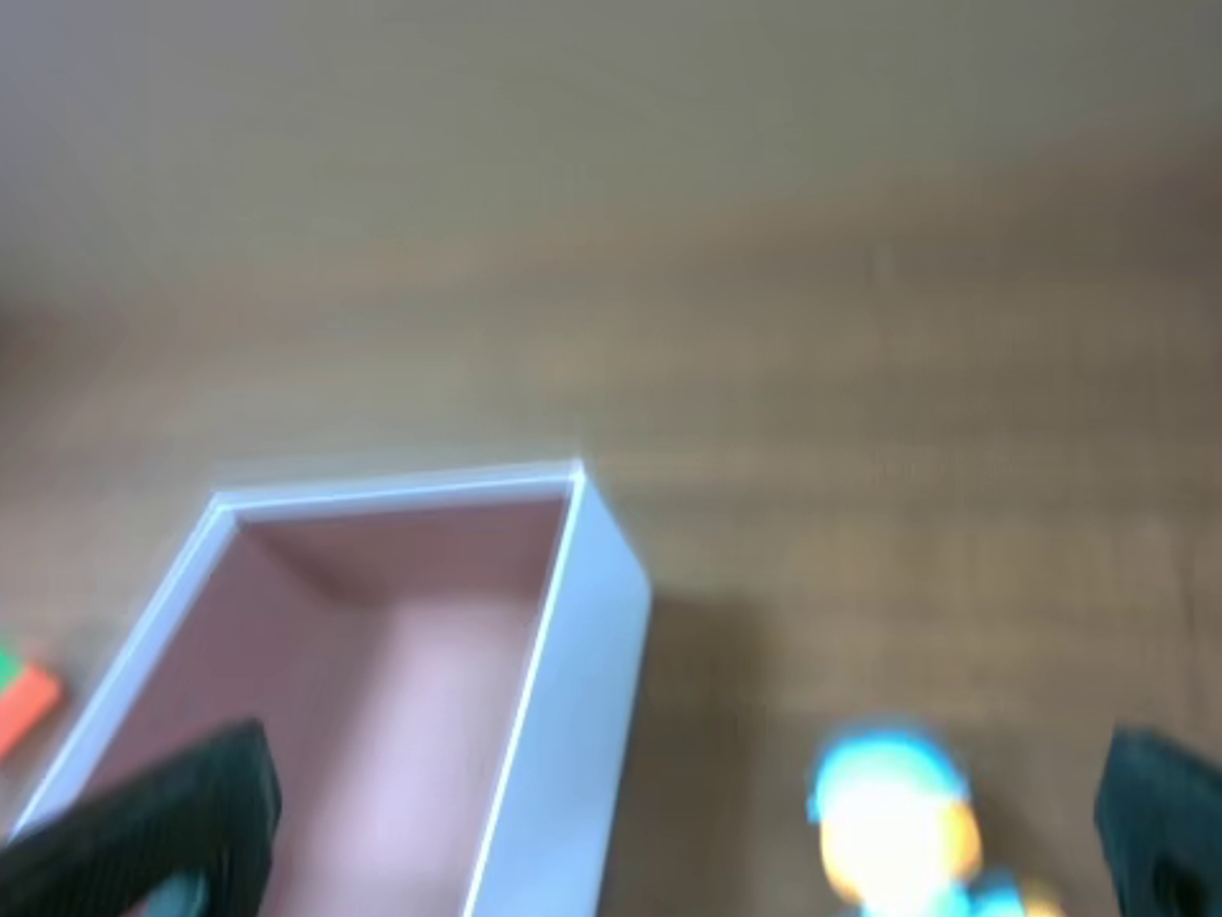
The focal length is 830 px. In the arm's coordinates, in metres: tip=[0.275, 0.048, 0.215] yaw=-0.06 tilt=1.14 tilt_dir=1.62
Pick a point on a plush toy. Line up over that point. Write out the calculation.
Plush toy: pixel (892, 815)
Where the gripper would land: below the image
Gap right in the image ≈ 0.017 m
Gap up in the image ≈ 0.048 m
Image right, in the arm's axes = (cos(yaw), sin(yaw)) = (cos(-0.06), sin(-0.06)) = (0.998, -0.060)
Image up, in the arm's axes = (-sin(yaw), cos(yaw)) = (0.060, 0.998)
Move = gap right × image right + gap up × image up = 0.017 × (0.998, -0.060) + 0.048 × (0.060, 0.998) = (0.020, 0.047) m
New position = tip + move = (0.275, 0.048) + (0.020, 0.047) = (0.295, 0.095) m
Length of the move = √(0.020² + 0.047²) = 0.051 m
Lined up to begin with (within 0.02 m)? 0.051 ≥ 0.02, so no
